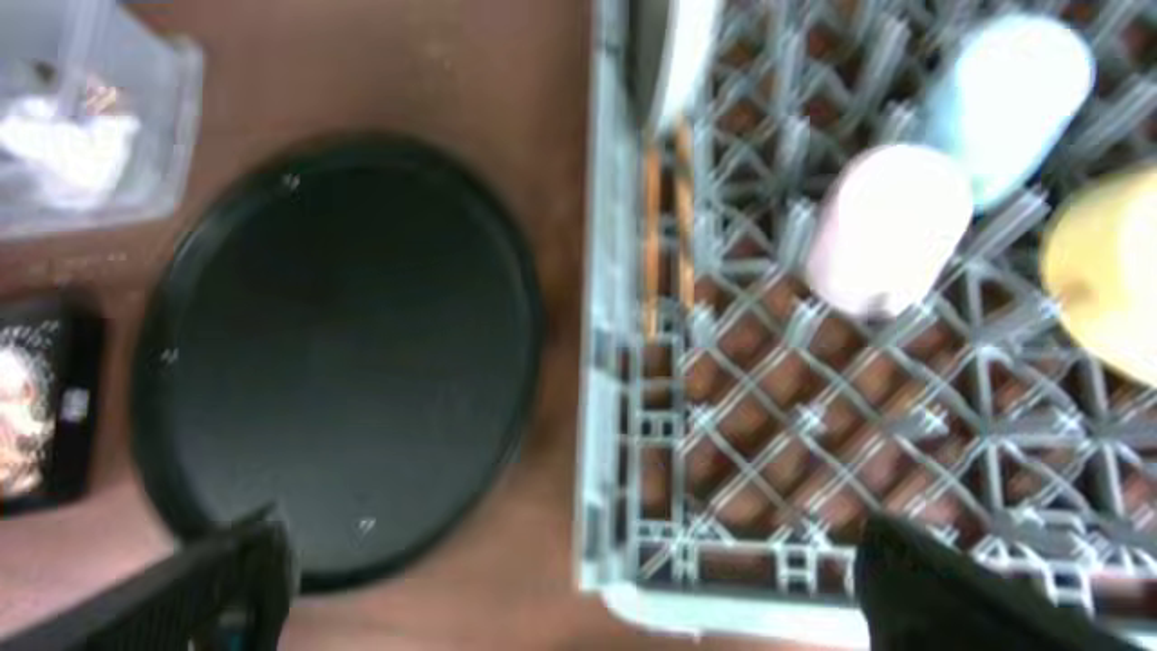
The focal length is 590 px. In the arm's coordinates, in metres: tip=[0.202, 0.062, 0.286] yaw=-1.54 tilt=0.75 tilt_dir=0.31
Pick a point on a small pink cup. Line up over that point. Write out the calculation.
Small pink cup: at (890, 228)
Going straight down, the gripper lands at: (689, 506)
Error right in the picture ≈ 0.107 m
Error up in the picture ≈ 0.129 m
Picture right, in the arm's axes = (cos(yaw), sin(yaw)) = (cos(-1.54), sin(-1.54)) = (0.031, -1.000)
Picture up, in the arm's axes = (-sin(yaw), cos(yaw)) = (1.000, 0.031)
Move = error right × picture right + error up × picture up = 0.107 × (0.031, -1.000) + 0.129 × (1.000, 0.031) = (0.132, -0.103) m
Target = tip + move = (0.202, 0.062) + (0.132, -0.103) = (0.334, -0.041) m
Distance to move = √(0.132² + (-0.103)²) = 0.167 m
Lined up already (within 0.02 m)? 0.167 ≥ 0.02, so no
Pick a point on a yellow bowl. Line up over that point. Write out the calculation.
Yellow bowl: at (1112, 254)
Going straight down, the gripper lands at: (689, 506)
Error right in the picture ≈ 0.205 m
Error up in the picture ≈ 0.116 m
Picture right, in the arm's axes = (cos(yaw), sin(yaw)) = (cos(-1.54), sin(-1.54)) = (0.031, -1.000)
Picture up, in the arm's axes = (-sin(yaw), cos(yaw)) = (1.000, 0.031)
Move = error right × picture right + error up × picture up = 0.205 × (0.031, -1.000) + 0.116 × (1.000, 0.031) = (0.122, -0.201) m
Target = tip + move = (0.202, 0.062) + (0.122, -0.201) = (0.324, -0.139) m
Distance to move = √(0.122² + (-0.201)²) = 0.235 m
Lined up already (within 0.02 m)? 0.235 ≥ 0.02, so no
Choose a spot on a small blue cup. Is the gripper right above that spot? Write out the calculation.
Small blue cup: at (1009, 89)
Going straight down, the gripper lands at: (689, 506)
Error right in the picture ≈ 0.167 m
Error up in the picture ≈ 0.193 m
Picture right, in the arm's axes = (cos(yaw), sin(yaw)) = (cos(-1.54), sin(-1.54)) = (0.031, -1.000)
Picture up, in the arm's axes = (-sin(yaw), cos(yaw)) = (1.000, 0.031)
Move = error right × picture right + error up × picture up = 0.167 × (0.031, -1.000) + 0.193 × (1.000, 0.031) = (0.198, -0.161) m
Target = tip + move = (0.202, 0.062) + (0.198, -0.161) = (0.400, -0.099) m
Distance to move = √(0.198² + (-0.161)²) = 0.255 m
Lined up (within 0.02 m)? 0.255 ≥ 0.02, so no
